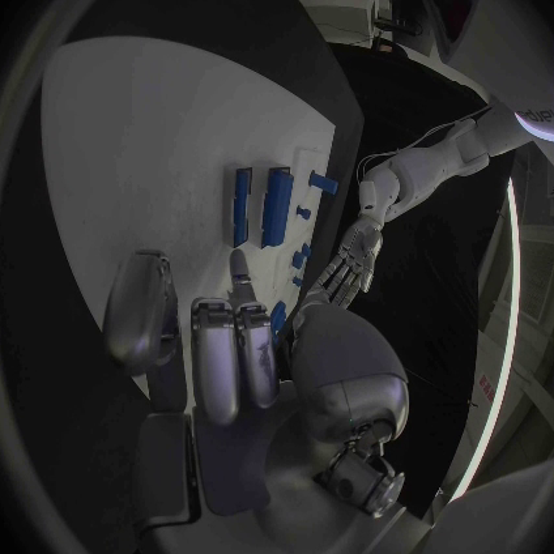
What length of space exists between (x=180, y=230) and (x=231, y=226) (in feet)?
0.165

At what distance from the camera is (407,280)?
2.633 feet

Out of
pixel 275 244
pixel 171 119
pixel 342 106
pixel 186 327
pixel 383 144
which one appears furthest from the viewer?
pixel 383 144

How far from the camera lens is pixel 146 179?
79 mm

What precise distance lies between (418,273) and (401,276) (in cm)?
10.2

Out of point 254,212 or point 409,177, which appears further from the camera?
point 409,177

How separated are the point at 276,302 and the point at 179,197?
26.4 cm

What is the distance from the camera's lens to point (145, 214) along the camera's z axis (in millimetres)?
86

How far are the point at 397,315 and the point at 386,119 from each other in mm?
1073

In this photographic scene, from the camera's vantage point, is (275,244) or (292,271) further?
(292,271)

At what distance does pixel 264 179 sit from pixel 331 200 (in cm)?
35.8

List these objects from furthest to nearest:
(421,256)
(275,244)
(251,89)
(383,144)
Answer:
1. (383,144)
2. (421,256)
3. (275,244)
4. (251,89)

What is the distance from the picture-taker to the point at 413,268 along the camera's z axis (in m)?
0.780

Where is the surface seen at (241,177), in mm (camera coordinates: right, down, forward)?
(-29, -64, 131)

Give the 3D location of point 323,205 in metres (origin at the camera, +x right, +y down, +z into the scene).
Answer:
(0.113, -0.141, 0.410)

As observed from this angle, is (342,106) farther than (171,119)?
Yes

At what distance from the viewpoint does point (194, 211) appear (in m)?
0.117

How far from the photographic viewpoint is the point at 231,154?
0.127 metres

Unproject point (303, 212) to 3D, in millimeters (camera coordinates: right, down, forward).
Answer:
(39, -76, 250)

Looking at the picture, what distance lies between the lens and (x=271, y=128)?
152 millimetres

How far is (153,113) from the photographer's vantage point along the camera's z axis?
66mm

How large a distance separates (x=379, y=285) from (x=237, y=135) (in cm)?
97.6

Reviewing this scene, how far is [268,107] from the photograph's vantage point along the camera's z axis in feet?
0.449
